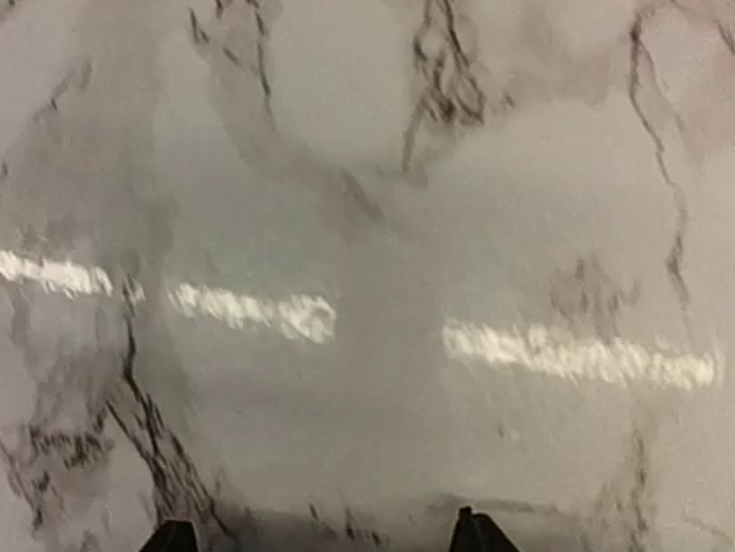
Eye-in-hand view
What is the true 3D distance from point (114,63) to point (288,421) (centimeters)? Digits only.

7.5

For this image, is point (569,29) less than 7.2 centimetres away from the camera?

No

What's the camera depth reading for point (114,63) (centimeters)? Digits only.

10.6

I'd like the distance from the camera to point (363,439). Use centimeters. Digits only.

10.1

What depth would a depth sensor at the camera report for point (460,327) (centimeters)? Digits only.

10.2

